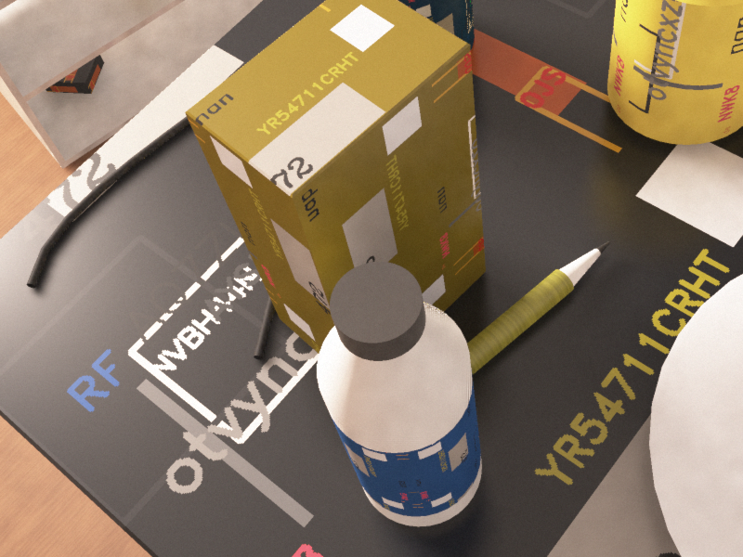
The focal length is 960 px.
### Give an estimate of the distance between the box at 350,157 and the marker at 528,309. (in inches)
around 6 in

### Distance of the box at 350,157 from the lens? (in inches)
around 13 in

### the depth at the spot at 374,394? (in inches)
around 13 in

